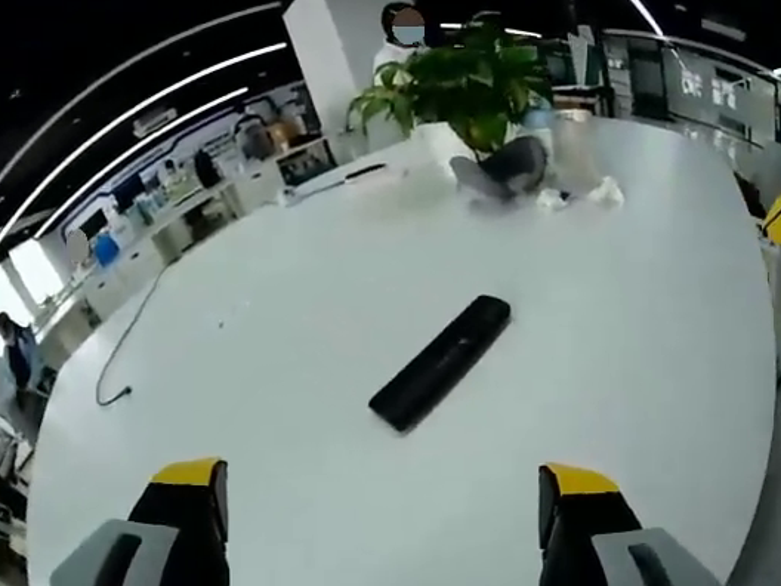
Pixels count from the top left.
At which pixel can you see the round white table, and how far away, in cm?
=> [638, 358], 19.3cm
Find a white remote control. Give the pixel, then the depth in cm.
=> This image doesn't seem to have a white remote control in it.
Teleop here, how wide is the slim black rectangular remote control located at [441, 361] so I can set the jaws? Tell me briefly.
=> About 4.0cm.
